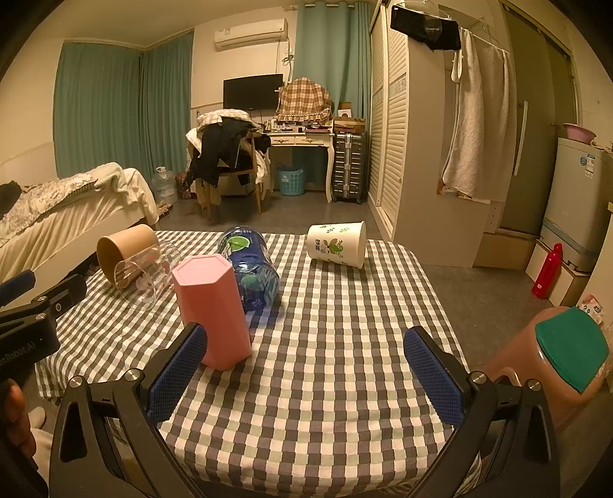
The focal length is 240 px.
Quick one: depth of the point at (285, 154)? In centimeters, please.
255.4 cm
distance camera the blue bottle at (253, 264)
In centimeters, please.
25.0 cm
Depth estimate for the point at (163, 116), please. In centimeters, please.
250.9 cm
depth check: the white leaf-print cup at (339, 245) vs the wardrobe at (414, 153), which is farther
the wardrobe
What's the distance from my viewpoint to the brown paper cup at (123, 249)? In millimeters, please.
263 mm
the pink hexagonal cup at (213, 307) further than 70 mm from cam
yes
